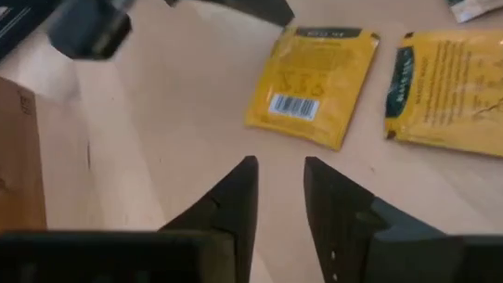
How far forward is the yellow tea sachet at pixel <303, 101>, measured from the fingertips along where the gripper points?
~7.5 centimeters
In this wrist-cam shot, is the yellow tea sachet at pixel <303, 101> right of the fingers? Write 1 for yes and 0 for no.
1
